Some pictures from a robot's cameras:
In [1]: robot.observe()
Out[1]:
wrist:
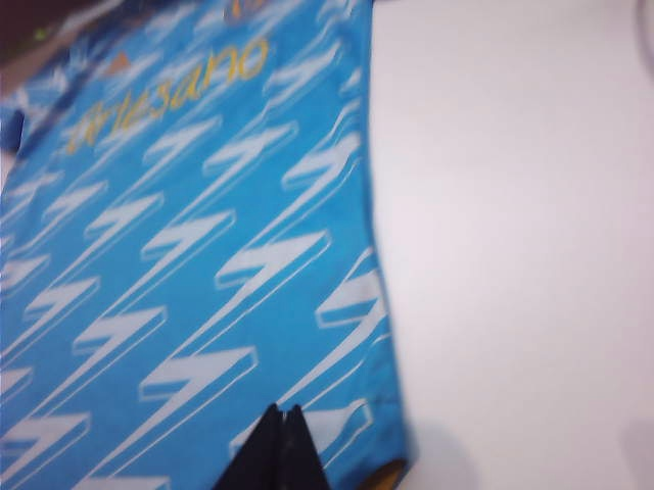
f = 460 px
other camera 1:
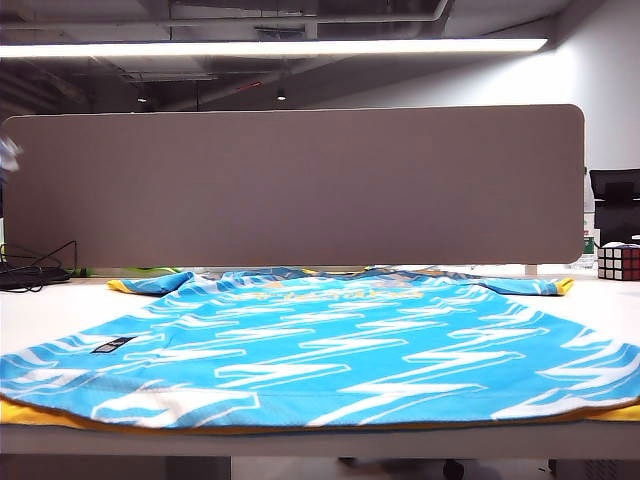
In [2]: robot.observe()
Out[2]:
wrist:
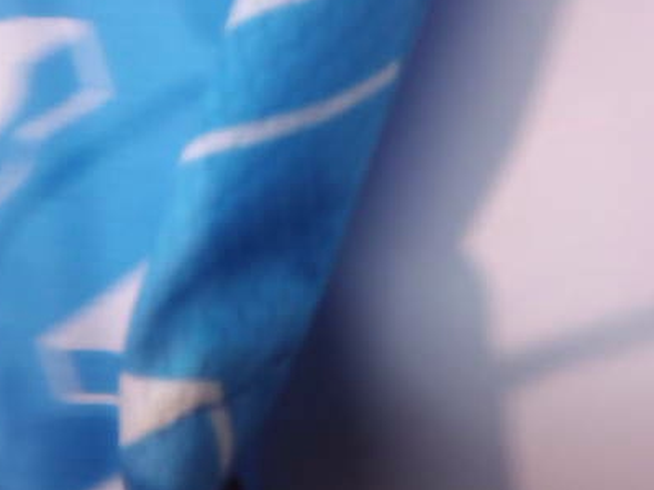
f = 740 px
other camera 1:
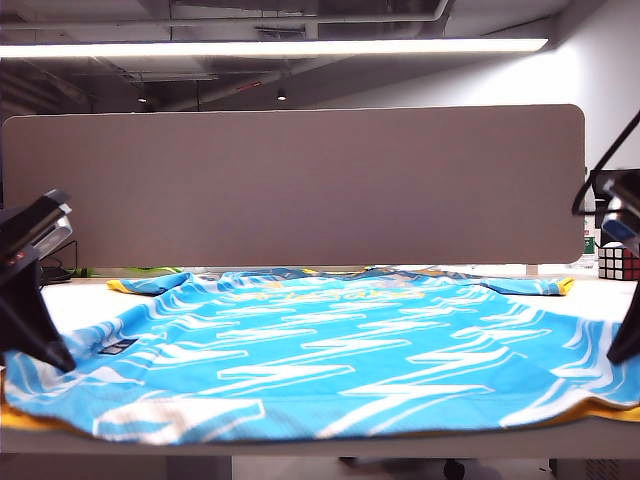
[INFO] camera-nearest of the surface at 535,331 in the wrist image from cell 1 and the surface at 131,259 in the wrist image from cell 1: the surface at 535,331 in the wrist image from cell 1
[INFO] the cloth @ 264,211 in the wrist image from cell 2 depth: 9.6 cm
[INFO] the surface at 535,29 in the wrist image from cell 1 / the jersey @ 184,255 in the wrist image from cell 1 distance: 30.5 cm
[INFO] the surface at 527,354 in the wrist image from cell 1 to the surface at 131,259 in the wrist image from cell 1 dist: 31.6 cm
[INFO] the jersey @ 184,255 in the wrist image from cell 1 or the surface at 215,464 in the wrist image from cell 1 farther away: the jersey @ 184,255 in the wrist image from cell 1
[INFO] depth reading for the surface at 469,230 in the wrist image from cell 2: 9.6 cm
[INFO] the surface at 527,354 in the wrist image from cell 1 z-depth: 22.4 cm
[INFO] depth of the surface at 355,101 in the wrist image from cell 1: 36.5 cm
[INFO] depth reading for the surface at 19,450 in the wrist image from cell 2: 16.2 cm
